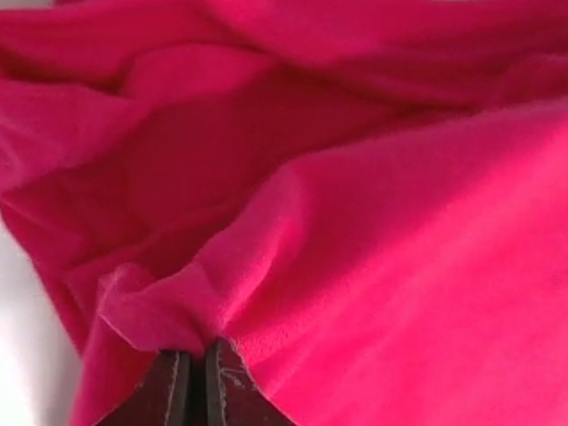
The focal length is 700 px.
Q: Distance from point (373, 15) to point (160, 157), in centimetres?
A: 7.9 centimetres
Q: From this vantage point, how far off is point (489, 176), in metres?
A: 0.201 metres
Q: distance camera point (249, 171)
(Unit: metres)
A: 0.225 metres
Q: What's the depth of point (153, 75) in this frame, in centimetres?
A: 20.2 centimetres
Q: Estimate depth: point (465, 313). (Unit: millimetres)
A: 251 millimetres
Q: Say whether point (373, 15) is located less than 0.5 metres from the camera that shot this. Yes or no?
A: Yes
